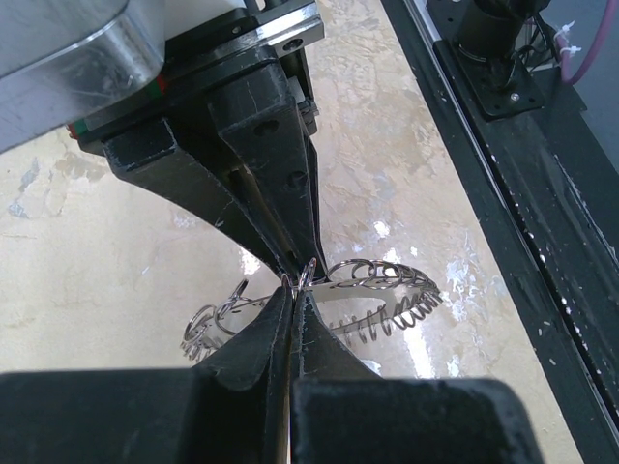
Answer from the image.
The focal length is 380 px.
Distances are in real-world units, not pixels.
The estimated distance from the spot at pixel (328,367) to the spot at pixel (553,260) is 14in.
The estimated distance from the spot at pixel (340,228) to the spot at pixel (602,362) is 10in.
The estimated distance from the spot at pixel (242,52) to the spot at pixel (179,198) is 2in.
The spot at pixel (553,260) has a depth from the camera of 14in.
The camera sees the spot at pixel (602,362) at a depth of 12in.
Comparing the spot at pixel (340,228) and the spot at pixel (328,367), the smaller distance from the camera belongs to the spot at pixel (328,367).
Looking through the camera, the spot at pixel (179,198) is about 5in away.
